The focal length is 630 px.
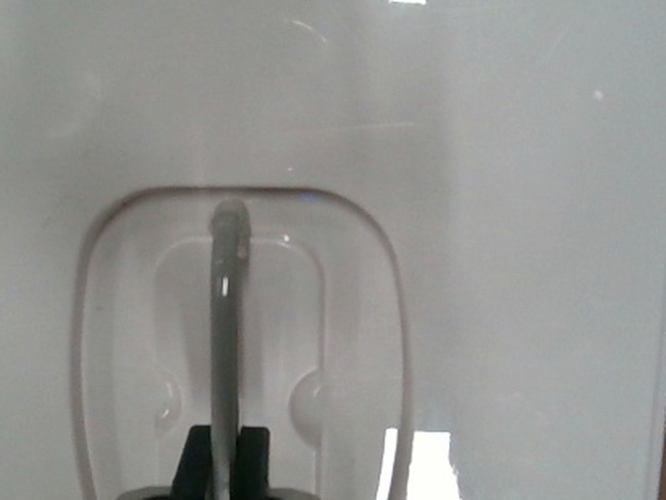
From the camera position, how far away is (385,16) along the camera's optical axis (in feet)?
0.521

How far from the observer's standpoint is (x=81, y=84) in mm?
163

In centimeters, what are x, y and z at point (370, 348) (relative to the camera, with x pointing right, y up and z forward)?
(1.0, -2.7, 17.7)

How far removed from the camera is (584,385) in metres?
0.174

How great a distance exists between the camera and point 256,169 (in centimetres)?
16.7

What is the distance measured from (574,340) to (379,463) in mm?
63

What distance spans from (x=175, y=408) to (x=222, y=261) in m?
0.048

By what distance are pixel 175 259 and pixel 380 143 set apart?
0.065 m

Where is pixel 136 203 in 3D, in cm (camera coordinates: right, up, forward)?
(-5.5, 1.3, 17.1)

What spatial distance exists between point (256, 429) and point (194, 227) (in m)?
0.057

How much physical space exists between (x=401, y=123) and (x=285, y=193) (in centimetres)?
3.6

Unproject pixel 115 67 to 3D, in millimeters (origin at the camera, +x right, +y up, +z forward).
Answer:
(-58, 49, 162)

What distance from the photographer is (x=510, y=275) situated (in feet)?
0.559

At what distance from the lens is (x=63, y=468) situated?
0.180 metres

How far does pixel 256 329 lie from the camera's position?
177mm

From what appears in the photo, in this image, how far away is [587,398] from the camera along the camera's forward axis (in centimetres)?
17.4

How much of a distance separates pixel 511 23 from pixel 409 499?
0.429 ft

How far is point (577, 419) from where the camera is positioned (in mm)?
175
